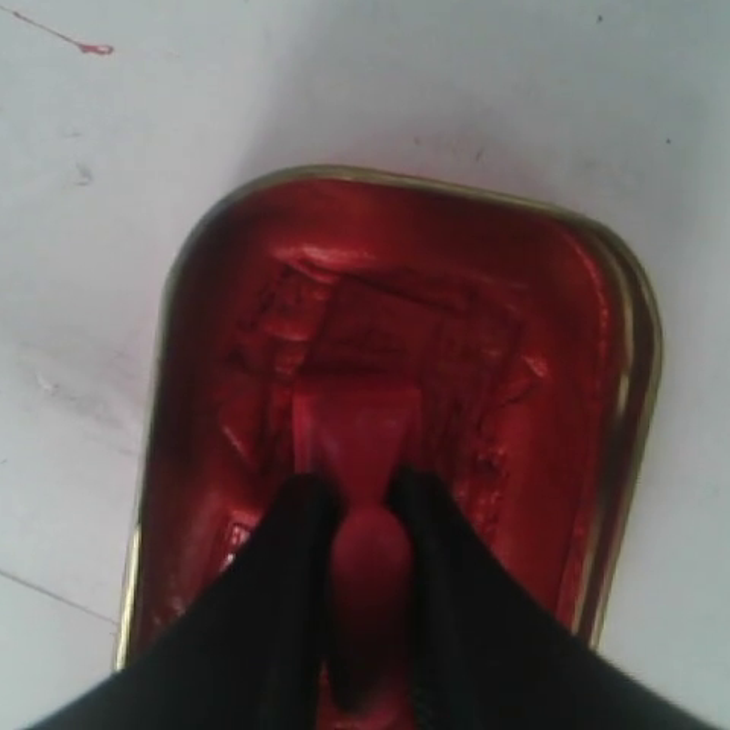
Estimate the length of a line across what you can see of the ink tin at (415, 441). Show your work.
True span ≈ 8.9 cm
Edge pixels: (154, 404), (637, 473)
Apparent span = √((637 − 154)² + (473 − 404)²) = 488 px
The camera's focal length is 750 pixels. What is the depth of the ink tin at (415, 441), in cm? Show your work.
Distance from the camera = focal length × true span / apparent span = 750 × 8.9 / 488 = 13.7 cm
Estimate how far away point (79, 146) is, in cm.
12.2
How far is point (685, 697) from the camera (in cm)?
15.7
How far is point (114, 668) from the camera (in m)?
0.14
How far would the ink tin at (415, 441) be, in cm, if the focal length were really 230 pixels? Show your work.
Distance from the camera = focal length × true span / apparent span = 230 × 8.9 / 488 = 4.2 cm
